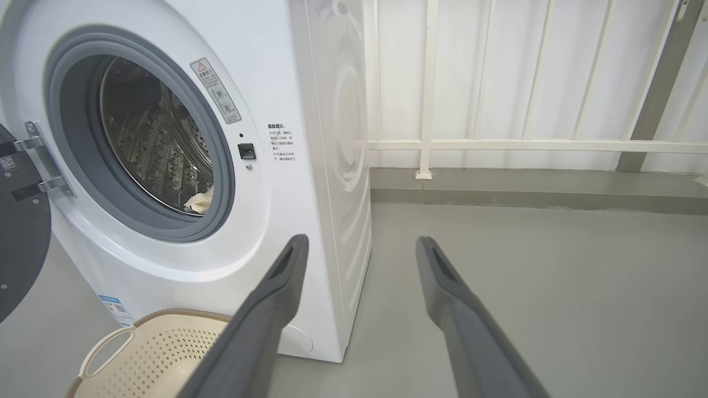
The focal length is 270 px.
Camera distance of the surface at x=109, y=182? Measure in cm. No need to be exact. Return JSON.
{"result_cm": 47}
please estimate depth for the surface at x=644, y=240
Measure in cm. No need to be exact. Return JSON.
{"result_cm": 79}
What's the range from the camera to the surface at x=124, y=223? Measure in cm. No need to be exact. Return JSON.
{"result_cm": 47}
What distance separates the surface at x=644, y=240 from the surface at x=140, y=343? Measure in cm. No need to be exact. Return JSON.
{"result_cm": 133}
